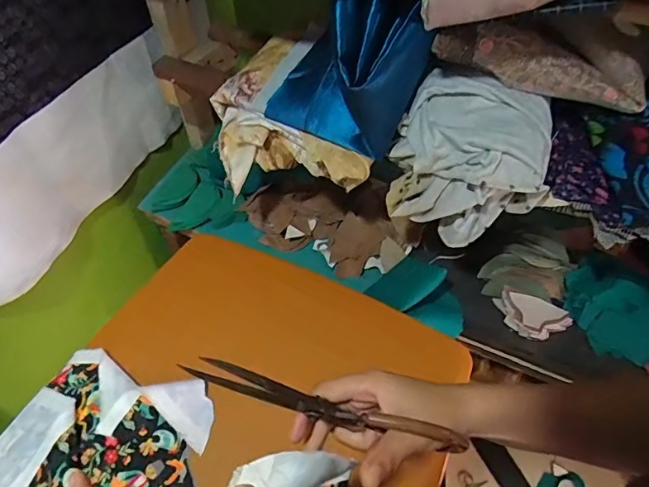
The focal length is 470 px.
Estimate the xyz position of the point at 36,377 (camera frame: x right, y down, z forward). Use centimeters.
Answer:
(-57.8, 26.9, 93.2)

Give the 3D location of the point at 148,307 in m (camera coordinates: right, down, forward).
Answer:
(-0.339, 0.122, 0.896)

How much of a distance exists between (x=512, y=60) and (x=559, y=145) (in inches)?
5.05

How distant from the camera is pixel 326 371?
2.228ft

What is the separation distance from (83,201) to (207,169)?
0.779ft

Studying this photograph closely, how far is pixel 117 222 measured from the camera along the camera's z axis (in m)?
1.00

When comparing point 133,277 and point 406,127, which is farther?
point 133,277

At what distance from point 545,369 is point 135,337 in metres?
0.70

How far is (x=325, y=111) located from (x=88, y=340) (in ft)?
2.52

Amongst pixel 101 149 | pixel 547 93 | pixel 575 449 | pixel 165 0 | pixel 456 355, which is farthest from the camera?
pixel 101 149

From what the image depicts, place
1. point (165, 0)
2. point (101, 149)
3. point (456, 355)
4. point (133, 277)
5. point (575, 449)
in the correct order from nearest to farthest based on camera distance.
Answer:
point (575, 449), point (456, 355), point (165, 0), point (101, 149), point (133, 277)

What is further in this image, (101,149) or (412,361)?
(101,149)

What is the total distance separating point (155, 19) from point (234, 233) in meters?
0.39

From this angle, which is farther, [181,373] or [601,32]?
[181,373]

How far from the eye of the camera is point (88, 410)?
58.3 cm

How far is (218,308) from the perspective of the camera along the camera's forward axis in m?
0.70

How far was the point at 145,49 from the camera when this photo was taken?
0.86 metres

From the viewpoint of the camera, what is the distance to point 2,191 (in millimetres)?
687

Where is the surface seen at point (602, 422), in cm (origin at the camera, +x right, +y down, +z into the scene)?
(20.7, 13.3, 35.4)

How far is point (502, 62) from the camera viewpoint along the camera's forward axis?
553 millimetres

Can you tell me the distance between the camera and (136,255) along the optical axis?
106.9 cm

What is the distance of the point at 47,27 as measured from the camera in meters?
0.67

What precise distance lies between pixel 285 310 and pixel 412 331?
0.18 meters
